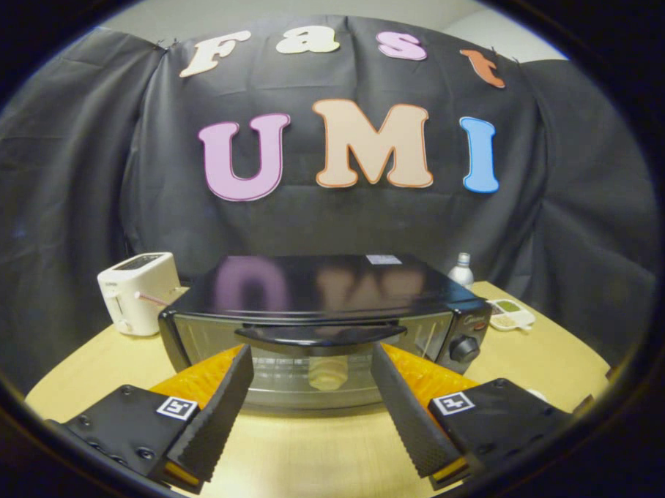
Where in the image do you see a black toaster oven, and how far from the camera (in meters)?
(324, 287), 0.248 meters

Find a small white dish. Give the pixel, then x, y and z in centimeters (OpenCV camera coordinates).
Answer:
(509,314), at (43.6, 17.8, 44.5)

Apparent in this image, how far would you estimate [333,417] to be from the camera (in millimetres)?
242

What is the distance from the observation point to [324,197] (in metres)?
0.649

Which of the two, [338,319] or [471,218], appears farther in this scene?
[471,218]

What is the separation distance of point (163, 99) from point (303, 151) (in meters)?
0.633

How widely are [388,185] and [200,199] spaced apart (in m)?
0.564

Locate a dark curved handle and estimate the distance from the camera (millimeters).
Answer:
(321, 333), 167 millimeters

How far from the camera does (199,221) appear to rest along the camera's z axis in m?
0.660

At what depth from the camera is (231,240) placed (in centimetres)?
67.9

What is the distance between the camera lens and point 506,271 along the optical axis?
2.518 feet

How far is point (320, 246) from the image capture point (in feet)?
2.249

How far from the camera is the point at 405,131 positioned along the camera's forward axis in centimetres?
60.4

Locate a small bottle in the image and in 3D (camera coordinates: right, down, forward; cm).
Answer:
(462, 268), at (28.3, 4.5, 46.5)

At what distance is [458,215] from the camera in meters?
0.679

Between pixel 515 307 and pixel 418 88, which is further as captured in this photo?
pixel 418 88

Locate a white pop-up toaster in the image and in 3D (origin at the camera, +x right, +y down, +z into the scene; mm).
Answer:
(138, 292), at (-329, 85, 303)

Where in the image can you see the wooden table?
[295, 456]

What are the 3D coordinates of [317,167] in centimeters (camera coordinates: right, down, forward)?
(-3.8, -26.0, 62.7)

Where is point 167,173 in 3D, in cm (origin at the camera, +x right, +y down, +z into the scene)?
(-53.5, -29.1, 61.5)

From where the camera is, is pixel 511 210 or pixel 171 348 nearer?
pixel 171 348

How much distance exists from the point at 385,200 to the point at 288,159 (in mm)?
302

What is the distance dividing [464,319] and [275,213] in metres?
0.575
